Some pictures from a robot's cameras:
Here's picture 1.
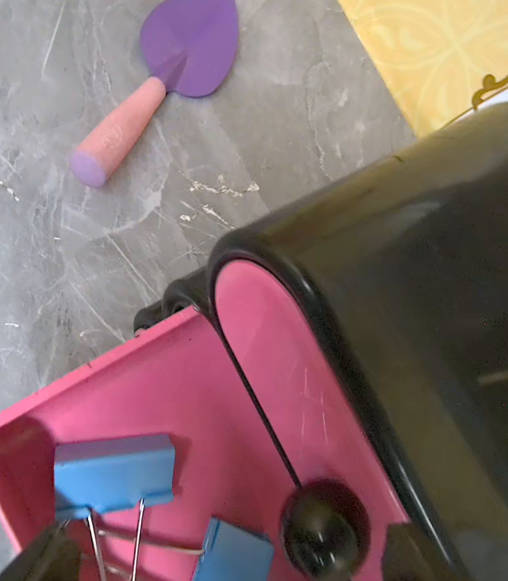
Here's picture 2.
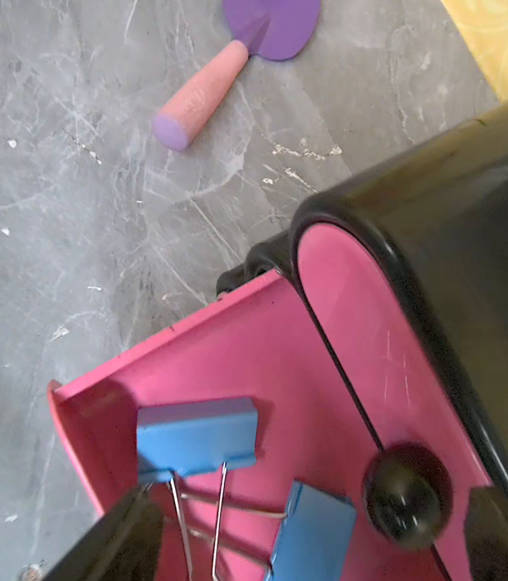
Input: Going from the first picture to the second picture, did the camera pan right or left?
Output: Left
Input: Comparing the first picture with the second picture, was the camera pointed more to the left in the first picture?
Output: No
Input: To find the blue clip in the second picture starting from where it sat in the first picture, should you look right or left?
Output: Right
